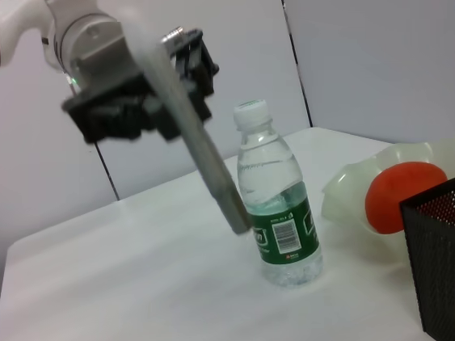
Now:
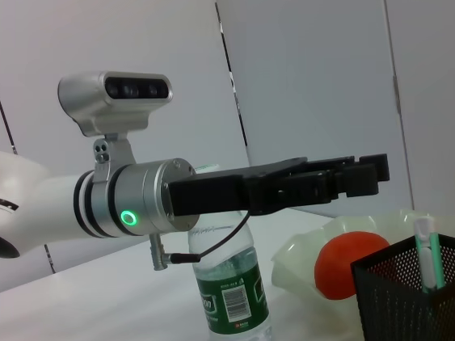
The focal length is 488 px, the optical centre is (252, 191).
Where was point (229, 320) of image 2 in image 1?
[280, 252]
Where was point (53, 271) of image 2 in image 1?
[117, 197]
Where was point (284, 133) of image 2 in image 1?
[338, 54]
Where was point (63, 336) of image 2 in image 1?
[129, 261]
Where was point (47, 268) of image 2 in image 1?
[111, 194]
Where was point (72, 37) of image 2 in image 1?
out of view
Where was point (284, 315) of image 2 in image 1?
[335, 244]
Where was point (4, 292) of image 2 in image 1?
[74, 218]
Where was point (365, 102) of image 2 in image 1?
[426, 17]
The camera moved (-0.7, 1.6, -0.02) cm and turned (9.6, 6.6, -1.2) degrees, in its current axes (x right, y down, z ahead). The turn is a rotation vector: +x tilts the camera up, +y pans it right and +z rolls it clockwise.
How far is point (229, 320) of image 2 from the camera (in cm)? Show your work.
Match in image 1: (280, 252)
Lens distortion: small
Without the rotation = (280, 252) rotated by (-9.6, -6.6, 1.2) degrees = (221, 338)
Disparity in y = 338 - 320 = 18 px
Pixels from centre = 338 - 191 = 147 px
Depth = (focal length * move down - pixels from centre * move ahead) / disparity = (488 * 1.6 - 147 * (-0.02)) / 18 = (780.8 - (-2.94)) / 18 = 783.74 / 18 = 43.5 cm
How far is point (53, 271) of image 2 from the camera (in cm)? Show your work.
Match in image 1: (117, 197)
Lens distortion: small
Without the rotation = (117, 197) rotated by (-9.6, -6.6, 1.2) degrees = (50, 278)
Disparity in y = 278 - 271 = 7 px, too small to triangulate
Estimated depth ≈ 84.9 cm
